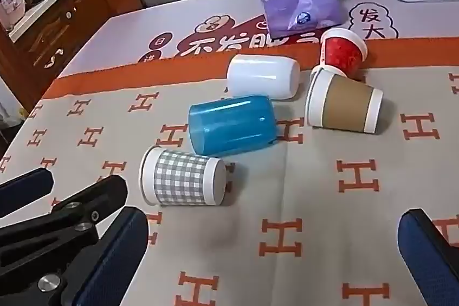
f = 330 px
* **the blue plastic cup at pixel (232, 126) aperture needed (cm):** 7.1
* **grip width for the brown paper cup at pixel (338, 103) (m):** 0.063
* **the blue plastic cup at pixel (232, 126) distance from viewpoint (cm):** 41.2
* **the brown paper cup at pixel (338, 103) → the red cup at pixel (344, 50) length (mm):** 102
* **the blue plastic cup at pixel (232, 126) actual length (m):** 0.110
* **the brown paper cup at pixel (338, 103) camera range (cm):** 39.3
